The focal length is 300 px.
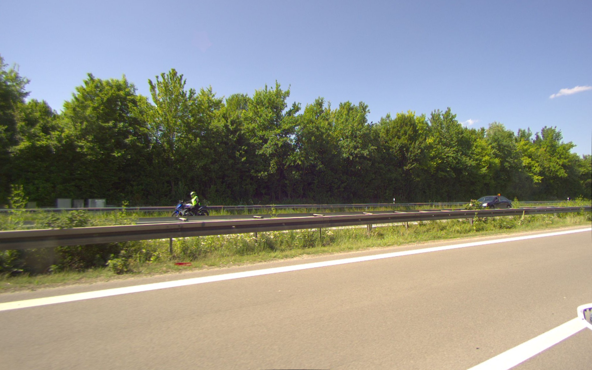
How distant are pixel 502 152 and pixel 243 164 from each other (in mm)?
48697

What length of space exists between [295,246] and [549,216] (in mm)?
14589

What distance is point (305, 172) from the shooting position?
36.3 meters

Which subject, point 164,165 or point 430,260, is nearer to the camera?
point 430,260

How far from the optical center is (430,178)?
1729 inches

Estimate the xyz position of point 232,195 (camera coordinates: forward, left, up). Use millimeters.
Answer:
(30361, 6577, -841)

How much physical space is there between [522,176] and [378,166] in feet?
132

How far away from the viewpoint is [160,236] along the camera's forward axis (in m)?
6.11

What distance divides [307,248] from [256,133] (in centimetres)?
2482

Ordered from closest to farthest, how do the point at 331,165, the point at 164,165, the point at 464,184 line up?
the point at 164,165
the point at 331,165
the point at 464,184

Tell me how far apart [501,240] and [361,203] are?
24.4 m

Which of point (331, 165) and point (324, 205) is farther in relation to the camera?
point (331, 165)

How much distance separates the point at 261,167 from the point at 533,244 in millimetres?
24766

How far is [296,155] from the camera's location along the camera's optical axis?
29722 mm

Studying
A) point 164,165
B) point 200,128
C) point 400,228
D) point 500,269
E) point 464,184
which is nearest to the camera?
point 500,269

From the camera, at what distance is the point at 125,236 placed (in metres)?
5.83

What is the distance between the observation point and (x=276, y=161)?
34354 mm

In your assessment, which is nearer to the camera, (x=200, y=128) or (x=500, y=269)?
(x=500, y=269)

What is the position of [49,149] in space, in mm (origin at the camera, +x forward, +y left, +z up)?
(22486, 18395, 2662)

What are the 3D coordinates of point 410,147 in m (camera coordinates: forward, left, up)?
(40.34, -14.97, 5.08)

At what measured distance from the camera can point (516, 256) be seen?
692cm

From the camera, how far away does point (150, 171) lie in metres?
26.2

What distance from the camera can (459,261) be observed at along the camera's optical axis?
652cm
